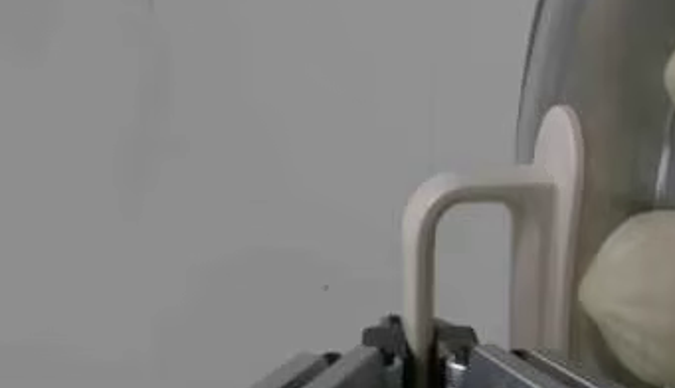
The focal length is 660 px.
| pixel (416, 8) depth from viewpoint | 50.8 centimetres |
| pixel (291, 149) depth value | 53.2 centimetres |
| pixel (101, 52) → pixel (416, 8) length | 25.0 centimetres |
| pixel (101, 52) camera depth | 52.4 centimetres |
